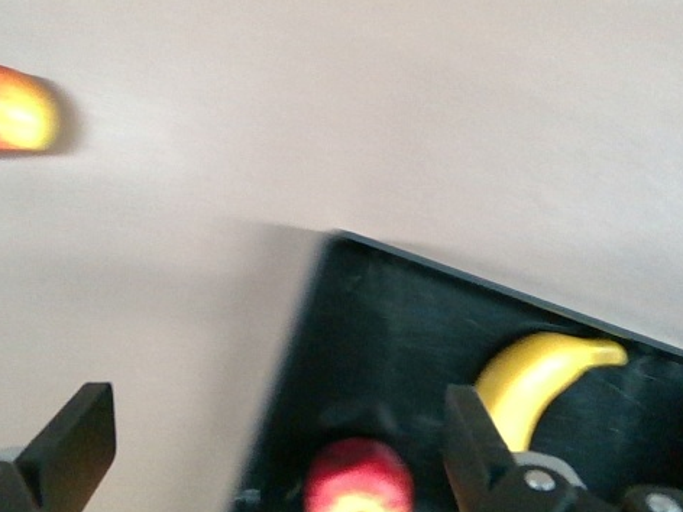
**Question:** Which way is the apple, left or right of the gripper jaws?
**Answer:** Right.

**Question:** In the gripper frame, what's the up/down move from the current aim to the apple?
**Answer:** Down: 13.4 cm.

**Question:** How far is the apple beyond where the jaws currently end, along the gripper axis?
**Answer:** Approx. 17.2 cm.

